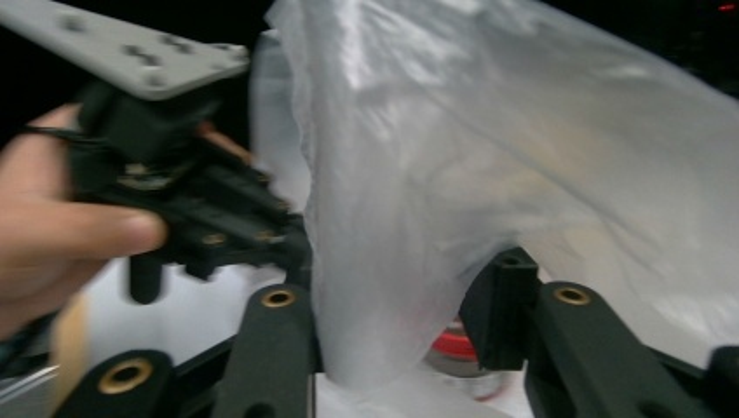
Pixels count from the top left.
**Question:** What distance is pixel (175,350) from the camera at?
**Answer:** 28.3 cm

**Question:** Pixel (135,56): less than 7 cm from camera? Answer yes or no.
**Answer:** no

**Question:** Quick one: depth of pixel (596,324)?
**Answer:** 6.8 cm

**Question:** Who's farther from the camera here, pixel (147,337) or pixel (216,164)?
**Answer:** pixel (147,337)

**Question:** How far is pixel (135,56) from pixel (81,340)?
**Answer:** 27.0 cm

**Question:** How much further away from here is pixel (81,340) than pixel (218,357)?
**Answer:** 24.0 cm

